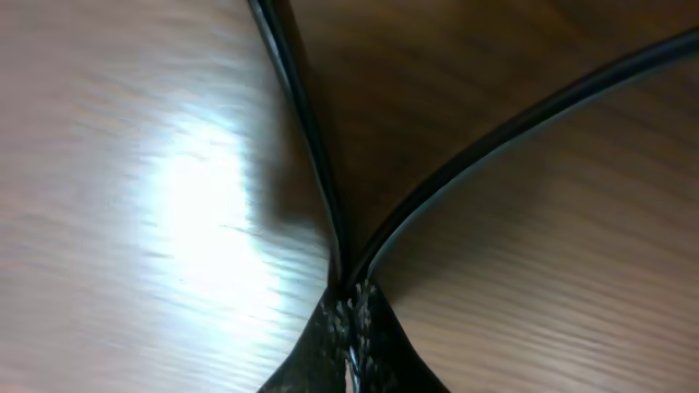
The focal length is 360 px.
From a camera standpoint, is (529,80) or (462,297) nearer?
(529,80)

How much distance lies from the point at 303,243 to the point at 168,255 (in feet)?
0.12

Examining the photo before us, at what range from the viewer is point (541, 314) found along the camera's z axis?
0.338 ft

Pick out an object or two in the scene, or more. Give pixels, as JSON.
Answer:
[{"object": "cable", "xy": [307, 122]}]

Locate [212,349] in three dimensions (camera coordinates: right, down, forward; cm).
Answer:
(-4.1, 4.7, 10.7)

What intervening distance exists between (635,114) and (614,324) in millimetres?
66

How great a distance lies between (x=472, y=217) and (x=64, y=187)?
98 millimetres

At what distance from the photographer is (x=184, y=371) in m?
0.11

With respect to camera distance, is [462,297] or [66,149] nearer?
[66,149]

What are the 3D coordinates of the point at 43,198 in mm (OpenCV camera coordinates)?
(-72, 1, 84)

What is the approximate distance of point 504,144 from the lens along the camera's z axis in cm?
8.0

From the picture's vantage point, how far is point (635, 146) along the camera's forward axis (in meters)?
0.08

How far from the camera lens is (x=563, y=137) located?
0.261 ft

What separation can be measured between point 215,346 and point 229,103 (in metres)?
0.07

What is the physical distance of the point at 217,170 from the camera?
8.2 cm

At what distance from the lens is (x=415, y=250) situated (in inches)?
3.59

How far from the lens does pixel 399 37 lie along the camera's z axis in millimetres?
70
